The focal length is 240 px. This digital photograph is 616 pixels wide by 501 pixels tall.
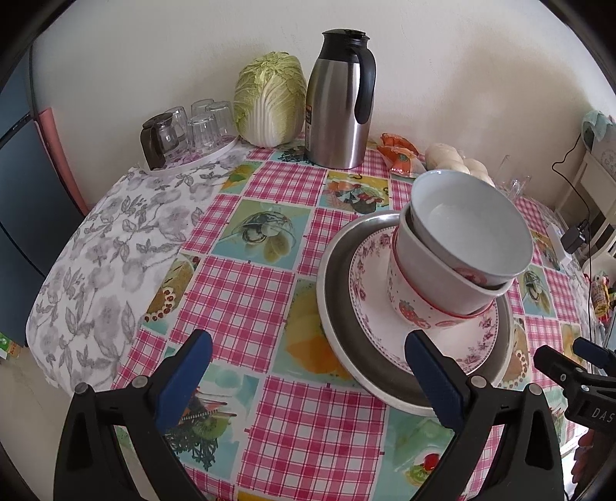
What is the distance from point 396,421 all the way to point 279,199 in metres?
0.342

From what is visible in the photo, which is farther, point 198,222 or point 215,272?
point 198,222

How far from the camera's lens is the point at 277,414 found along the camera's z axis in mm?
189

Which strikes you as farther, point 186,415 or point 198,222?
point 198,222

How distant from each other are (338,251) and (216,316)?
0.497 ft

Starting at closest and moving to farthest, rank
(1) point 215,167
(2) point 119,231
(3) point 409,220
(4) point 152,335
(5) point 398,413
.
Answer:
1. (3) point 409,220
2. (5) point 398,413
3. (4) point 152,335
4. (2) point 119,231
5. (1) point 215,167

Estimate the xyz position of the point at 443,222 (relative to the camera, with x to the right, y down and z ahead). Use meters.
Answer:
(0.112, -0.035, 0.168)

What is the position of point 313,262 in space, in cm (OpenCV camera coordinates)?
(0.8, -0.3, 29.7)

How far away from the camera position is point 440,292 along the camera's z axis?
0.143 m

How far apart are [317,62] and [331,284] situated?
369 mm

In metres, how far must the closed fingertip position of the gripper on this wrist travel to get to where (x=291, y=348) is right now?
0.114

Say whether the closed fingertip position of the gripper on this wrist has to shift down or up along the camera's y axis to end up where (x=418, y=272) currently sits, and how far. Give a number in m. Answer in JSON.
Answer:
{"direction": "up", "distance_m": 0.029}

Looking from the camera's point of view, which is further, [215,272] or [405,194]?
[405,194]

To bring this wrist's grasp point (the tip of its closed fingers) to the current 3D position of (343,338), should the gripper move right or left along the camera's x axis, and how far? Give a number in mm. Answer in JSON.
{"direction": "right", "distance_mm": 29}

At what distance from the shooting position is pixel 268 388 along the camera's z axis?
0.205 meters

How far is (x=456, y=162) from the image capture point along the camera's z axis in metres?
0.350

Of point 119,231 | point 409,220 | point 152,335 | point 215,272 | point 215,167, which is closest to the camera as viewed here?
point 409,220

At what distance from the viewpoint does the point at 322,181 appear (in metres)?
0.394

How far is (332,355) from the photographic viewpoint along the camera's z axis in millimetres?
228

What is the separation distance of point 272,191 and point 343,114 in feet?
0.600

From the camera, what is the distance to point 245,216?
34.2 centimetres

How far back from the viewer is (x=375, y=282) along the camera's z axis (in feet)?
0.782

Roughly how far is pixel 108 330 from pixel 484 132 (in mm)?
883

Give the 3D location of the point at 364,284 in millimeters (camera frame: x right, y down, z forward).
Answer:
(57, 19, 232)

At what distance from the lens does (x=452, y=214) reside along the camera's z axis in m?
0.173

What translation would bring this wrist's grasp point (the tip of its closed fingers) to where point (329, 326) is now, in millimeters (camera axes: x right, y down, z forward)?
(18, 14, 50)

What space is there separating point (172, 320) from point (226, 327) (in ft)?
0.232
